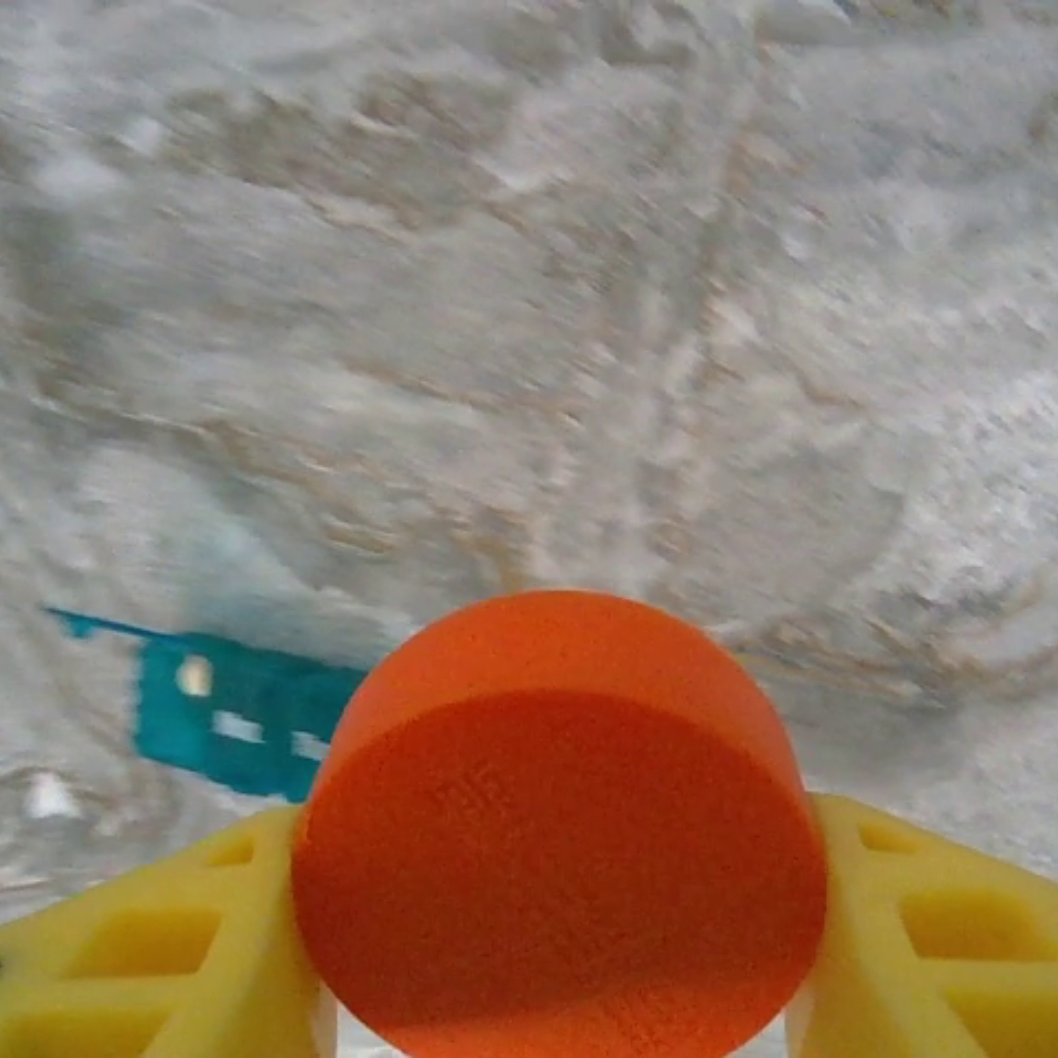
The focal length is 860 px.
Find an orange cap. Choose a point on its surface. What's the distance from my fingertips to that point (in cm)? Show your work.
Where the fingertips would meet: pixel (554, 855), depth: about 9.3 cm
Orange cap: pixel (558, 858), depth: about 7.5 cm
Ahead = object depth - fingertip depth = 7.5 - 9.3 = -1.8 cm
Right of the fingertips: about 0.0 cm
Down from the fingertips: about -0.7 cm
Total distance = sqrt(ahead^2 + right^2 + down^2) = sqrt((-1.8)^2 + 0.0^2 + (-0.7)^2) = 1.9 cm
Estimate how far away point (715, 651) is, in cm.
8.5
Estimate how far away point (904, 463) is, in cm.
21.6
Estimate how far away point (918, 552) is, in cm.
21.6
